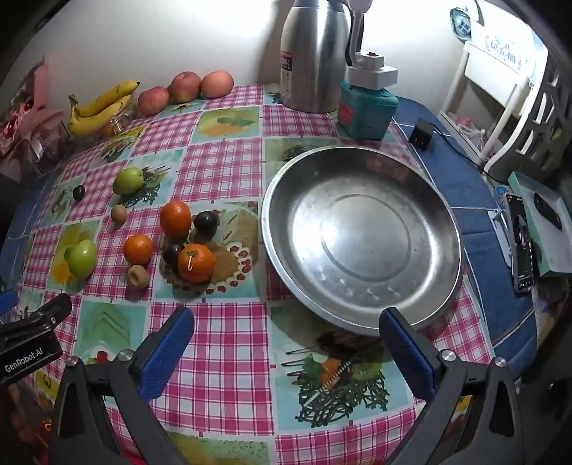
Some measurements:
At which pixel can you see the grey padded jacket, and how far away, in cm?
No grey padded jacket in view, so I can't say.
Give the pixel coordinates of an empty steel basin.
x=361, y=236
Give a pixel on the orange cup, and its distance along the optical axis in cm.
I can't answer that: there isn't an orange cup in the photo.
